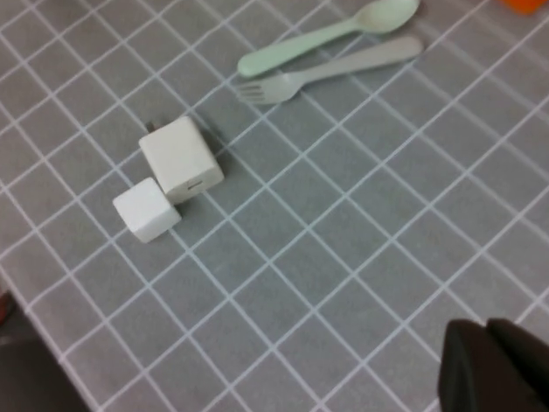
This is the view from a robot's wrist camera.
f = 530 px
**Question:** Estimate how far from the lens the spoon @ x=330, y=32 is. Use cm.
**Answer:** 45.5 centimeters

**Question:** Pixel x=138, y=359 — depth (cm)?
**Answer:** 38.1 centimeters

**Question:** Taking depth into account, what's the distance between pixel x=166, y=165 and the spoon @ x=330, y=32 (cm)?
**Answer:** 18.2 centimeters

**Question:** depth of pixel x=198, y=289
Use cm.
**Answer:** 39.5 centimeters

